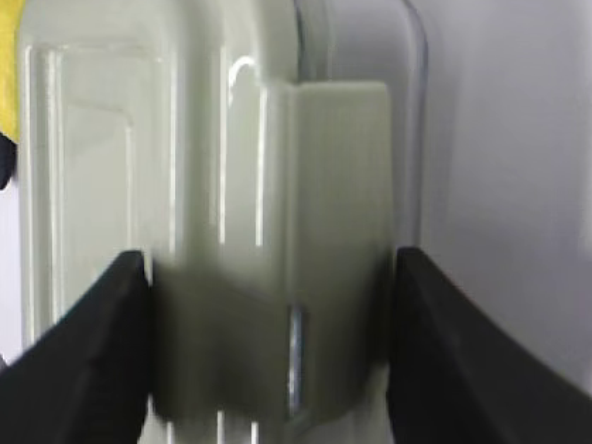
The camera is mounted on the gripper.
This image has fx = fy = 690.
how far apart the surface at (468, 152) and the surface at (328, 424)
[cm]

6.2 centimetres

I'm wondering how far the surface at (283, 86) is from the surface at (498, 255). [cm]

6.9 centimetres

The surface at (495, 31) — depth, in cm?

13.0 centimetres

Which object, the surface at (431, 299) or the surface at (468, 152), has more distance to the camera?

the surface at (468, 152)

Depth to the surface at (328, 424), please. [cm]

10.7 centimetres

